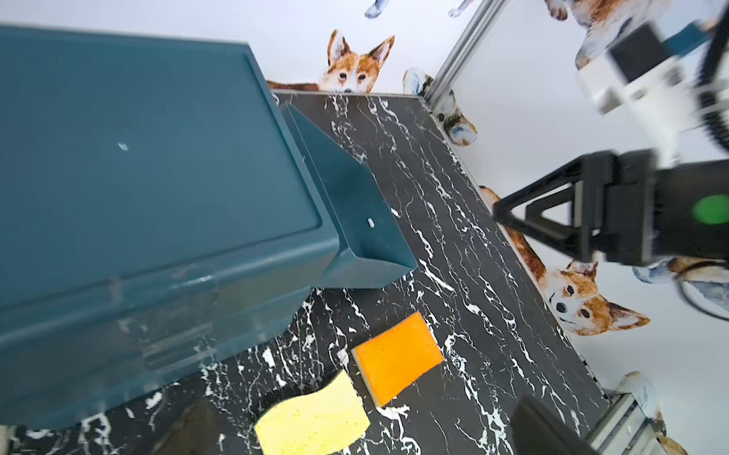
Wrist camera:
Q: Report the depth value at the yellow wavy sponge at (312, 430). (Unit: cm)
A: ~31.8 centimeters
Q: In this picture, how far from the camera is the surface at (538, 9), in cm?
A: ~59.9 centimeters
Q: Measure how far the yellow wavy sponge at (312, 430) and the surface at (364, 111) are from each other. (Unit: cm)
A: ~54.2 centimeters
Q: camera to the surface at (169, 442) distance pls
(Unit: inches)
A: ~2.9 inches
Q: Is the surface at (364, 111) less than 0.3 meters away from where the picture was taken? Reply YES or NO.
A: NO
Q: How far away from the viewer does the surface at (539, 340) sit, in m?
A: ~0.538 meters
